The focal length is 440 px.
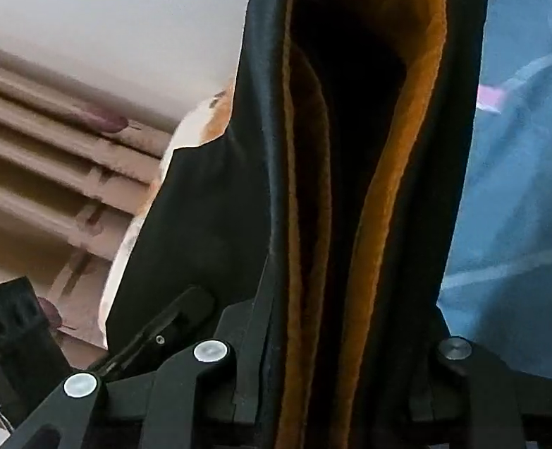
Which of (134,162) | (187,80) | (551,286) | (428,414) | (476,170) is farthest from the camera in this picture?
(134,162)

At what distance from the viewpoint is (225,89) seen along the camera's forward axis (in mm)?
1000

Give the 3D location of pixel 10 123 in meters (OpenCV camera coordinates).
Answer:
(-0.737, -0.242, 1.012)

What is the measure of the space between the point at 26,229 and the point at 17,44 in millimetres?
506

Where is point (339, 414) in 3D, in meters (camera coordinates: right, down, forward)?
(0.012, 0.041, 0.086)

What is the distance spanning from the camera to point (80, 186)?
41.92 inches

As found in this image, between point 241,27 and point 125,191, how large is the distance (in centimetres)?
55.1

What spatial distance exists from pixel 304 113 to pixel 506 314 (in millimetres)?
177

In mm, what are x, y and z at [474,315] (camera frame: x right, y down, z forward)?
(115, 58, 236)

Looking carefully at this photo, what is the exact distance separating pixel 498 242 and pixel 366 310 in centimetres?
18.7

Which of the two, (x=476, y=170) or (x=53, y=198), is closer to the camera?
(x=476, y=170)

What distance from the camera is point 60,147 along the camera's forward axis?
42.06 inches

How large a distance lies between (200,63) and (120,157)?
36.5 cm

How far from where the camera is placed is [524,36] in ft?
0.796

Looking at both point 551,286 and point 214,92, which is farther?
point 214,92

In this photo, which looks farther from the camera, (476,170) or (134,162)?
(134,162)

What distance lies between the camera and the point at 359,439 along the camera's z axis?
0.081m

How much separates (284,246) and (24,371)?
0.701ft

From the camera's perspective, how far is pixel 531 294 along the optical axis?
7.85 inches

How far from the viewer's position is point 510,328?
20.6 cm

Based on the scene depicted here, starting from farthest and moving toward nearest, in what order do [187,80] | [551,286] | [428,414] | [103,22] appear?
[187,80] → [103,22] → [551,286] → [428,414]

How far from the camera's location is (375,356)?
0.272ft

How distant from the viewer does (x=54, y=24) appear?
2.895 feet
